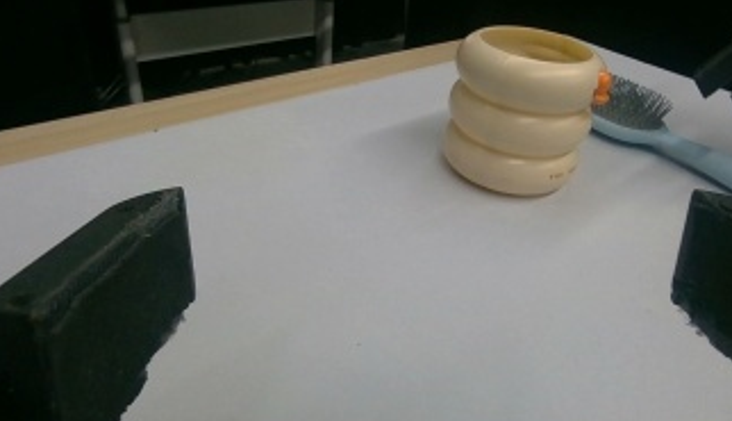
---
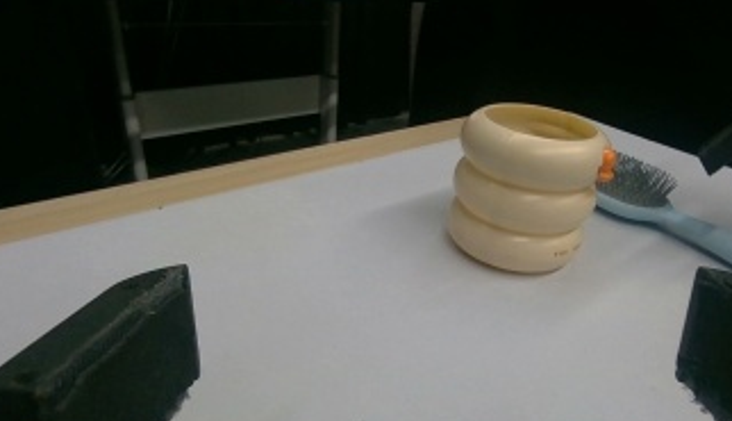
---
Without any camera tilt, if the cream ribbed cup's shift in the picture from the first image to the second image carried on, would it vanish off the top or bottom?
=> Bottom
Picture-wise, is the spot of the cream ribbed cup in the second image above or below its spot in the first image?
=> Below
